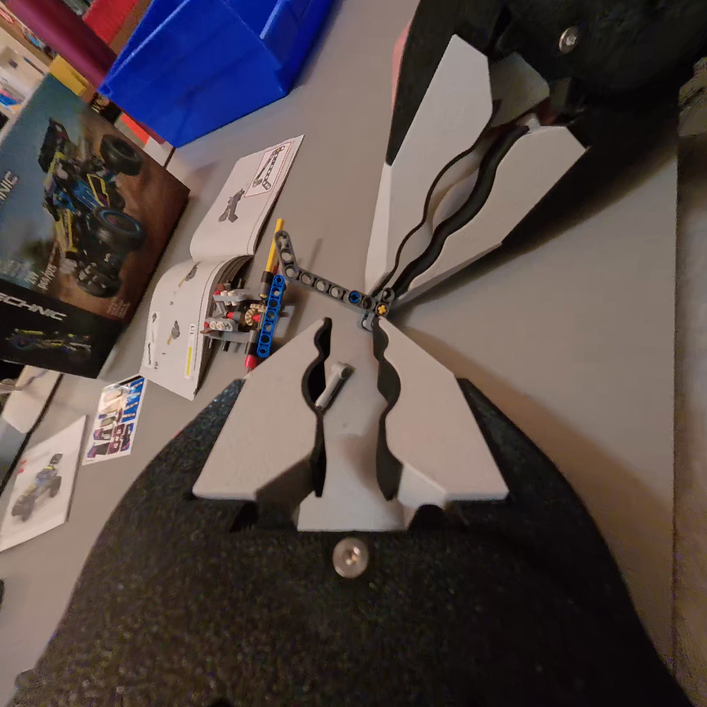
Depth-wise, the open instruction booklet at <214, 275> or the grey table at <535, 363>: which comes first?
Closer: the grey table
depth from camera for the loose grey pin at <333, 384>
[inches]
6.5in, roughly.
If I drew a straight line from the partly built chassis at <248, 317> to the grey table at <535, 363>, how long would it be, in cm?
It comes to 17.8cm.
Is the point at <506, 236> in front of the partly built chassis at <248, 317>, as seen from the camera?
Yep
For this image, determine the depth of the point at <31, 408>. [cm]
That's 40.5cm.
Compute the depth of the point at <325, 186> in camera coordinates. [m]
It's 0.245m away.
